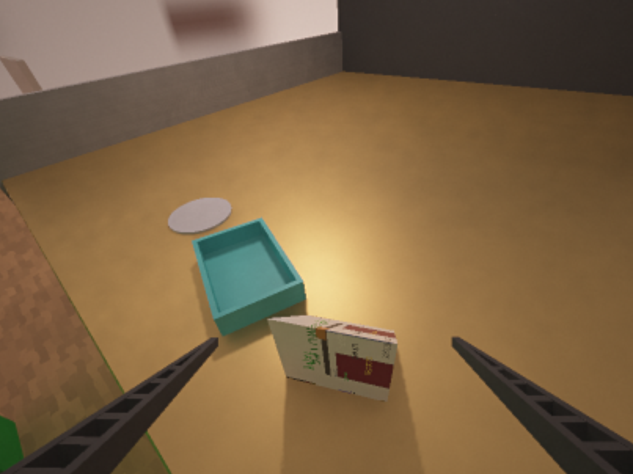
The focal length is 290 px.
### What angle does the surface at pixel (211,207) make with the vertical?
approximately 90°

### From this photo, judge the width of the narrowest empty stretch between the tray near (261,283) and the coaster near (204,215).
approximately 5.4 centimeters

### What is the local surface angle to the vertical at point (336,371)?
approximately 0°

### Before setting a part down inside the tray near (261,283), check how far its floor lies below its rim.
approximately 2.3 centimeters

